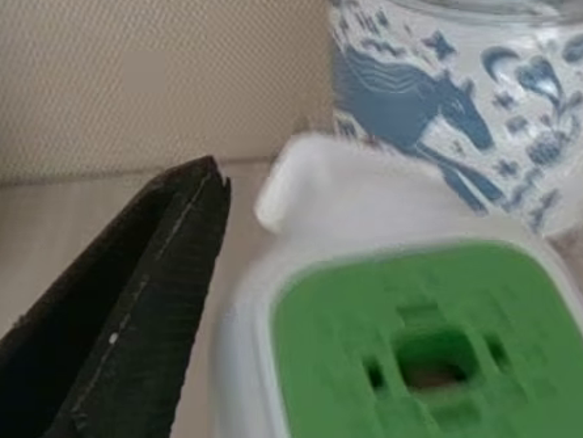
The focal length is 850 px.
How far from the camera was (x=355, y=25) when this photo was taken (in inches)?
6.50

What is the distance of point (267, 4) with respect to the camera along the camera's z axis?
20.5 cm

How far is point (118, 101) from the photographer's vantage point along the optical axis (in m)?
0.225

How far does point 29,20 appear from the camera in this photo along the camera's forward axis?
0.691ft

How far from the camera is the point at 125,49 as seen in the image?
0.704 feet

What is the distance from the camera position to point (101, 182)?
0.244 meters

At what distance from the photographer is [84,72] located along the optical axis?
220 mm

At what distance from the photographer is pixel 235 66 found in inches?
8.50

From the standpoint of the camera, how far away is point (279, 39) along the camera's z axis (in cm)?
21.1
